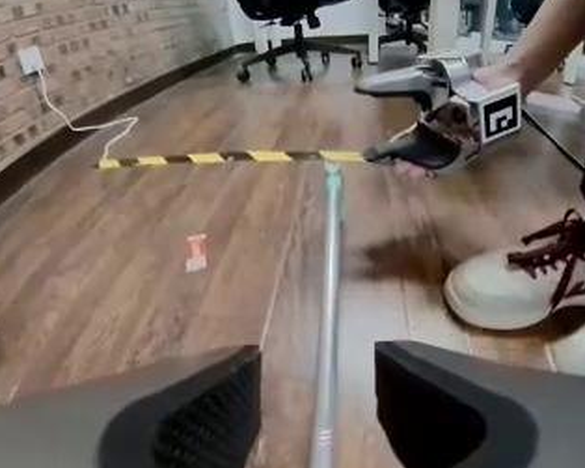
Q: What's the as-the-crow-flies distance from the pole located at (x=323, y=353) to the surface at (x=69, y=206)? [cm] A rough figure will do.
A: 70
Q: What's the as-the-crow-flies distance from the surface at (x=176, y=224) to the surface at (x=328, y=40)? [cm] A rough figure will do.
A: 233
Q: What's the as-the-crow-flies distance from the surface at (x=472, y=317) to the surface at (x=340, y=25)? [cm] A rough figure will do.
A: 253
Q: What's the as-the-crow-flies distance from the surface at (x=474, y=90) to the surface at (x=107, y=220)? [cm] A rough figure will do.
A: 67
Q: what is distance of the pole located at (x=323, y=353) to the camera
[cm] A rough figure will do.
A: 29
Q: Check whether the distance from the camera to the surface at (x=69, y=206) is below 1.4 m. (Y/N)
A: Y
